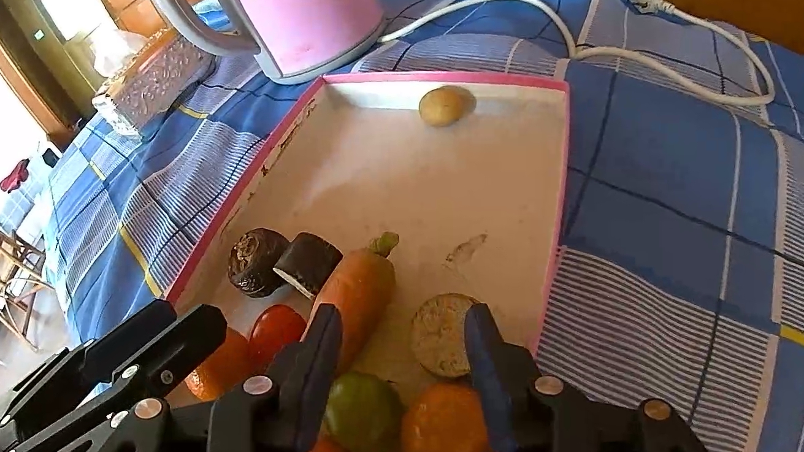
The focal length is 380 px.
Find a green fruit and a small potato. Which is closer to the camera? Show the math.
Green fruit: pixel (364, 411), depth ≈ 12.8 cm
Small potato: pixel (442, 106), depth ≈ 23.9 cm
Compare the depths: 12.8 < 23.9
Closer to the camera: green fruit
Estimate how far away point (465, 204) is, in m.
0.21
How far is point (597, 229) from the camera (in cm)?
18.1
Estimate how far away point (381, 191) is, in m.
0.23
